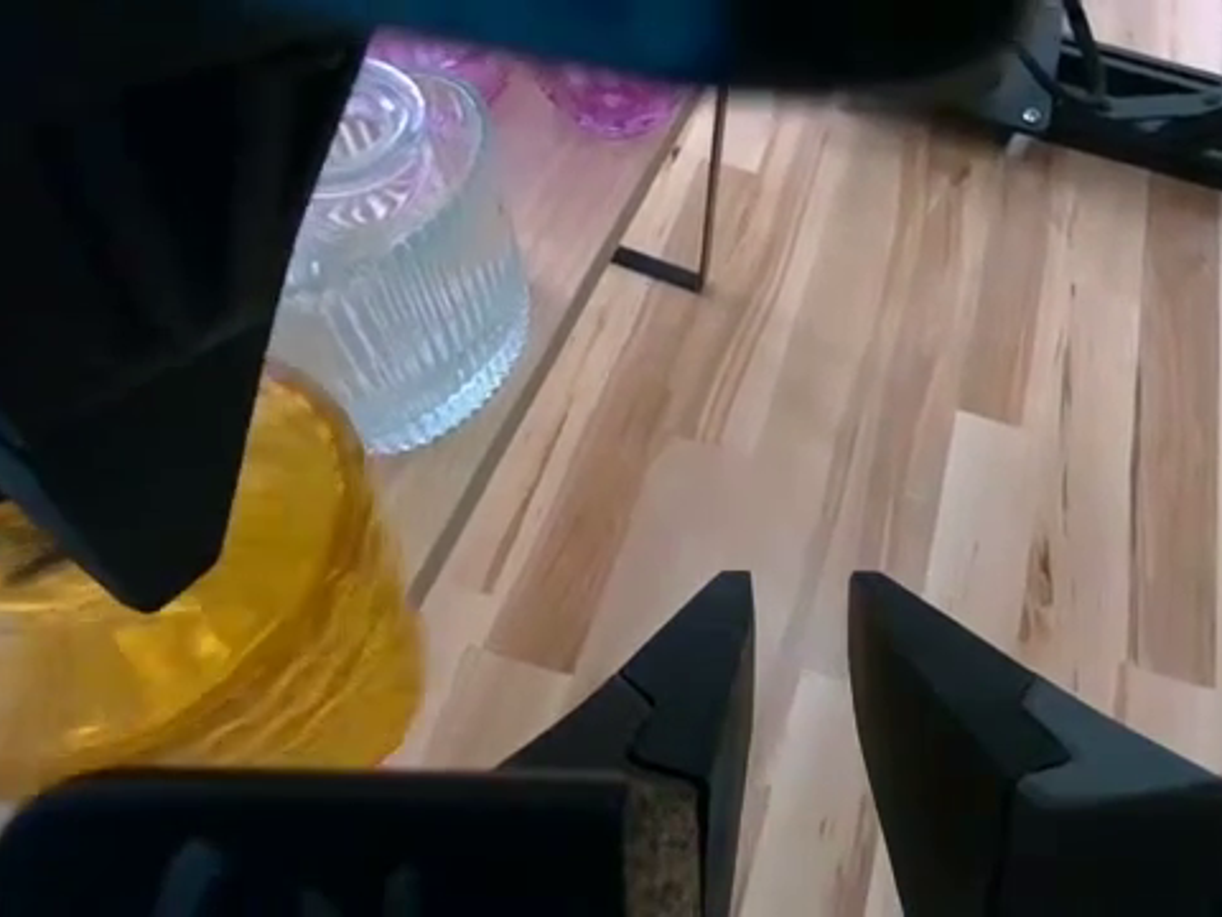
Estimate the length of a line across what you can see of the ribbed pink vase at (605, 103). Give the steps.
Physical size: about 3.9 cm
Opposite edges: (544, 89), (668, 119)
Size in pixels = sqrt((668 - 544)^2 + (119 - 89)^2) = 128 px
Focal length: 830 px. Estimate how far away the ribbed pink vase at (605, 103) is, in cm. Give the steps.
Depth = focal length * physical size / size in pixels = 830 * 3.9 / 128 = 25.3 cm
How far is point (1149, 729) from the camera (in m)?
0.35
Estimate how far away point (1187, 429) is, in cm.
41.3
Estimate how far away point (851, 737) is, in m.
0.33
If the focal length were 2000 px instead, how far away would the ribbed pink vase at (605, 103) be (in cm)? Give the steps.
Depth = focal length * physical size / size in pixels = 2000 * 3.9 / 128 = 60.9 cm
